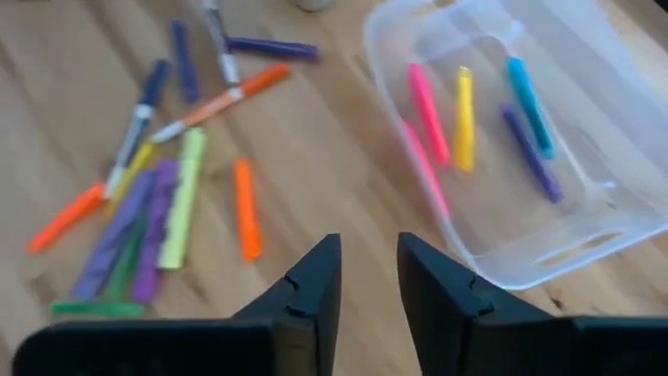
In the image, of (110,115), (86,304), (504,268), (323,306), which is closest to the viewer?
(323,306)

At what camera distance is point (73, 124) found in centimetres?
31.9

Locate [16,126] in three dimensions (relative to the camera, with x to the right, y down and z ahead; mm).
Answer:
(-312, -59, 324)

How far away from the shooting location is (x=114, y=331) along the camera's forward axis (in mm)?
35

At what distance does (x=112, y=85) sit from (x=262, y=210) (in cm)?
19.4

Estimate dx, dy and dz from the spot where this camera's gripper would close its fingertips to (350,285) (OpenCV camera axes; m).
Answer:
(-0.002, 0.060, 0.167)

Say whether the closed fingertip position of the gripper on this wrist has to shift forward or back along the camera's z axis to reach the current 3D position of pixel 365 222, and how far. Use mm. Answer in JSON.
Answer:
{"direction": "forward", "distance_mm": 173}

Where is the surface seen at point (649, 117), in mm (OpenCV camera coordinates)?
(249, -57, 270)

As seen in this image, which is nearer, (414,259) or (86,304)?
(414,259)

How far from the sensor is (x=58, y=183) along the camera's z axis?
1.023 ft

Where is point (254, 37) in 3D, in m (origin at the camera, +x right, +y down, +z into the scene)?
(-0.080, -0.141, 0.314)

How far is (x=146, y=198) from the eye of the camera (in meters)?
0.292

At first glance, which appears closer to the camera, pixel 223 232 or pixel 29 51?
pixel 223 232

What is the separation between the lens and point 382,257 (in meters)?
0.277

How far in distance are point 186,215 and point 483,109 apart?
0.878 feet

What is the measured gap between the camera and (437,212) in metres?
0.275

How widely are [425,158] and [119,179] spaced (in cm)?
26.9

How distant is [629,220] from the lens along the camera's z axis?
262mm

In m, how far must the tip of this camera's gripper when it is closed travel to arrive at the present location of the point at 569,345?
0.074

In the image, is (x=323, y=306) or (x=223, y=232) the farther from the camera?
(x=223, y=232)

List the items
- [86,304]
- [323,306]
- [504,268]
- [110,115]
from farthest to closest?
[110,115]
[86,304]
[504,268]
[323,306]

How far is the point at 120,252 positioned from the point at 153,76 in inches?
6.32

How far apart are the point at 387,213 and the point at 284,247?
3.57 inches

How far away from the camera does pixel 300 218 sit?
28.7 cm

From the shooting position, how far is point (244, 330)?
0.035 metres

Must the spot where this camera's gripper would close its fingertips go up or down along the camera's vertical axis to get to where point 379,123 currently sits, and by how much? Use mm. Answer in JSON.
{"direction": "up", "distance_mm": 74}

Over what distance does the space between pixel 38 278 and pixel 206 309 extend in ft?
0.526
